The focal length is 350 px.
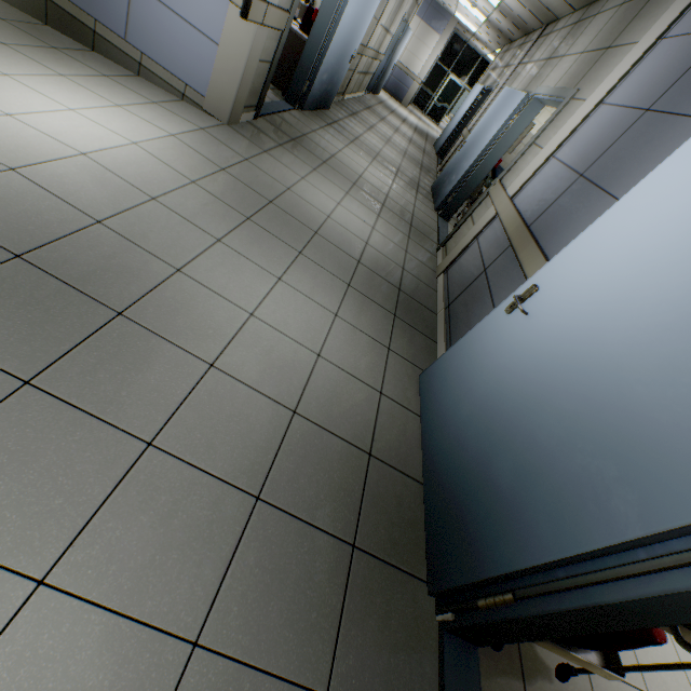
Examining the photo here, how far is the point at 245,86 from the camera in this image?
372cm

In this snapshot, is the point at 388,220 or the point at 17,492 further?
the point at 388,220

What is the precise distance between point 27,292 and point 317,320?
1555mm

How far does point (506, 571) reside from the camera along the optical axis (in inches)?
51.9

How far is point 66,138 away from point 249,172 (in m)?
1.47

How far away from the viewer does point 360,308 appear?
2.91 metres

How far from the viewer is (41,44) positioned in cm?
323

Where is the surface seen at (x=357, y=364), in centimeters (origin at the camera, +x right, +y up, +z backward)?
(9, -13, -243)

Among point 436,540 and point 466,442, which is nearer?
point 436,540

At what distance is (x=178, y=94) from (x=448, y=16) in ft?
49.4

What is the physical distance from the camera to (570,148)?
305cm

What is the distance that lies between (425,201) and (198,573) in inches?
261

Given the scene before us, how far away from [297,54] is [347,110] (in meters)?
2.82

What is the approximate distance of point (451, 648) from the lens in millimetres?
1504

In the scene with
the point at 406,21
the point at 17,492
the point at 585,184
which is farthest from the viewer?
the point at 406,21

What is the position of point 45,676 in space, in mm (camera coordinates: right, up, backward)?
(-801, -884, -923)

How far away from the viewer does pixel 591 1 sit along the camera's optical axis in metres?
4.89

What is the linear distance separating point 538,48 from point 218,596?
9.42m

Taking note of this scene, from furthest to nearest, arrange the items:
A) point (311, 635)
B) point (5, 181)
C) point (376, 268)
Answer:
point (376, 268) → point (5, 181) → point (311, 635)

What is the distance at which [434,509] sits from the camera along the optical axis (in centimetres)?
182

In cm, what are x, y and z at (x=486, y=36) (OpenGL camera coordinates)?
(490, 1075, -1201)

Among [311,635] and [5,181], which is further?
[5,181]

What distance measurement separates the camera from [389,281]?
11.6 feet
